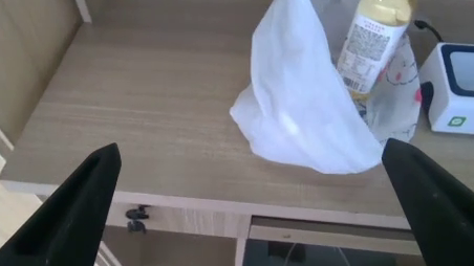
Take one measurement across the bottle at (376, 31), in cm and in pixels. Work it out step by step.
True size ≈ 6.0 cm
Edges: (353, 19), (397, 42)
Apparent size = sqrt((397 - 353)^2 + (42 - 19)^2) = 50 px
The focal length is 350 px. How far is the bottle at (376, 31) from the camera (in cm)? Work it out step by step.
Depth = focal length * true size / apparent size = 350 * 6.0 / 50 = 42.0 cm
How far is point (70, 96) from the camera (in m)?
0.498
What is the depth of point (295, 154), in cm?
40.2
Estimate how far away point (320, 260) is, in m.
1.097
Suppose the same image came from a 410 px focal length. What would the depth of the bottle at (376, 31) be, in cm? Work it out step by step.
Depth = focal length * true size / apparent size = 410 * 6.0 / 50 = 49.2 cm
